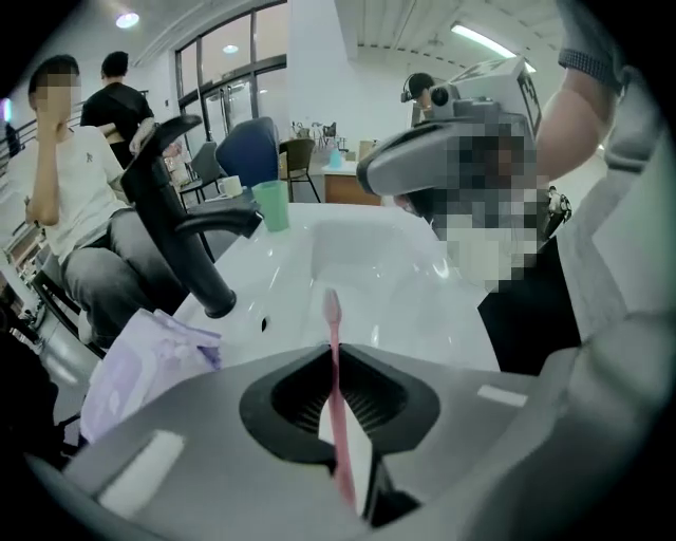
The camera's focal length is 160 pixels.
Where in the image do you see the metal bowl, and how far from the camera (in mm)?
Can't see any metal bowl
Can the camera see the white sink right now? Yes or no?
Yes
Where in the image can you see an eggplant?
Can't see any eggplant
What is the depth value of the cup seen at (271, 205) (mm)? No need to be exact. Digits only.
296
